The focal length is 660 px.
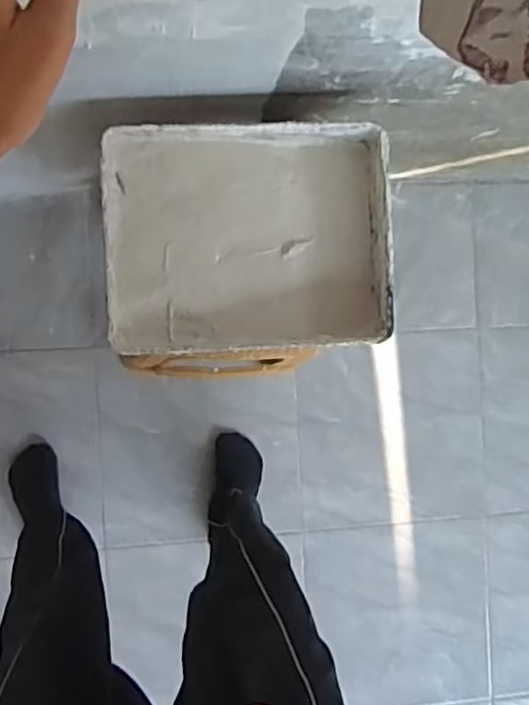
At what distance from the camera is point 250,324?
2.782ft

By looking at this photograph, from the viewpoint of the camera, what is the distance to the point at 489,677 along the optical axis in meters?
1.410

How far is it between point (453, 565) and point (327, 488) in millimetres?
327

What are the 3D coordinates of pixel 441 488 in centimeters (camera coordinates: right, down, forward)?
(37.9, 29.3, 143.2)

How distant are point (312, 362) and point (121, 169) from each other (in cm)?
64.8

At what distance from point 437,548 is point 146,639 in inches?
24.77

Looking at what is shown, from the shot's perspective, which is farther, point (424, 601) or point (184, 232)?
point (424, 601)

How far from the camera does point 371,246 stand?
871mm

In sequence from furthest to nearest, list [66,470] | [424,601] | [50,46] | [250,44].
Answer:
[424,601], [66,470], [250,44], [50,46]

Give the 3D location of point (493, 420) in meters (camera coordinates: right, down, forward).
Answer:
(0.482, 0.144, 1.410)

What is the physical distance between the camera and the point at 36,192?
1242mm

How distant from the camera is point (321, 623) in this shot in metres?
1.336

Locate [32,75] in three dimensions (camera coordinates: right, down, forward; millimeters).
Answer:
(-98, -117, 274)

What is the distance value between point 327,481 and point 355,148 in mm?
712

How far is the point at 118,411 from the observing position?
1.282 metres

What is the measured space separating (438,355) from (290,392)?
0.339 meters

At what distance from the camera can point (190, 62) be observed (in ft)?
2.354

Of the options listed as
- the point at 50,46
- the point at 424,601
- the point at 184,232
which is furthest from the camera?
the point at 424,601

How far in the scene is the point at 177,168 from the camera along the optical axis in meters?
0.829

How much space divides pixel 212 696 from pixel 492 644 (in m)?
0.968

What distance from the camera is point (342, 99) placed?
0.873m

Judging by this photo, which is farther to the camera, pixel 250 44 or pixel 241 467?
pixel 241 467

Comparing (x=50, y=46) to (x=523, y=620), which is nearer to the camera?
(x=50, y=46)
